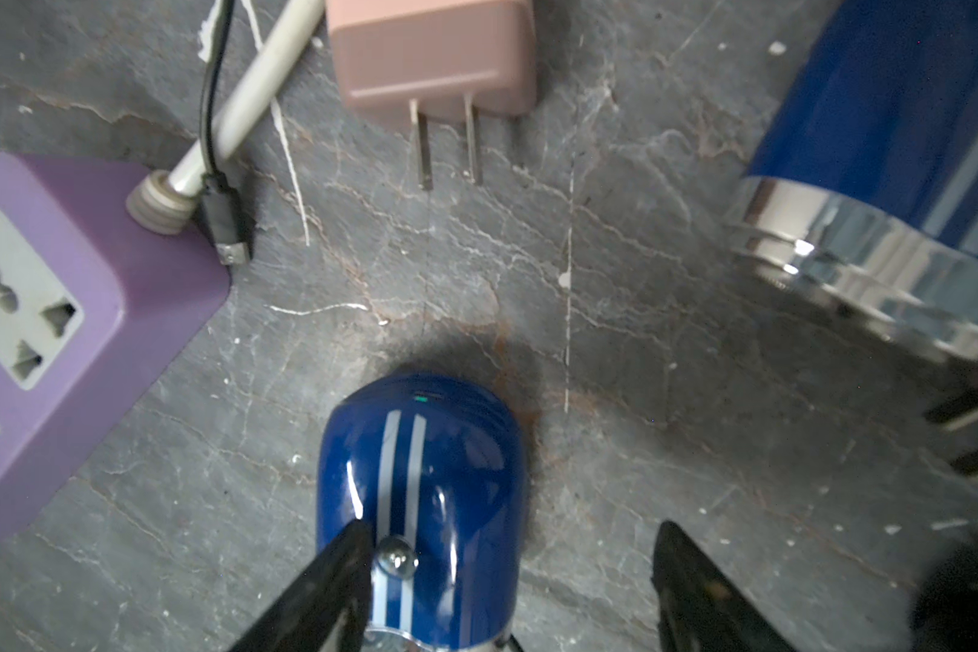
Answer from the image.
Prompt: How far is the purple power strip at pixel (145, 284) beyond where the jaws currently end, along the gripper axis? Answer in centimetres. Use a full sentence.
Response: Measured along the approach axis, the fingertips are short of the purple power strip at pixel (145, 284) by 3 cm.

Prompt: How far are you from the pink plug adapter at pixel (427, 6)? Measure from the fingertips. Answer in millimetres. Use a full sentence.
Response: The distance separating the pink plug adapter at pixel (427, 6) from the fingertips is 107 mm.

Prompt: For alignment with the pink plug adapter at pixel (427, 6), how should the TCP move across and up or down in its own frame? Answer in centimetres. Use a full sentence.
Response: To center the pink plug adapter at pixel (427, 6) on the tool axis, the gripper moves 2 cm left and 10 cm up.

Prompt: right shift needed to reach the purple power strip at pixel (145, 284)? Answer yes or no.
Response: no

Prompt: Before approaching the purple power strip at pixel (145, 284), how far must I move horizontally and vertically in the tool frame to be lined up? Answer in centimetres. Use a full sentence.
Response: Aligning the claw with the purple power strip at pixel (145, 284) in the gripper's frame takes 9 cm left and 5 cm up.

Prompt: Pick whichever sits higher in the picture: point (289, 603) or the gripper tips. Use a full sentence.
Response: In the picture, the gripper tips appear higher than point (289, 603).

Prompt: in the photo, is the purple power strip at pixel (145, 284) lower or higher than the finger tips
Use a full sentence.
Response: In the photo, the purple power strip at pixel (145, 284) appears higher than the finger tips.

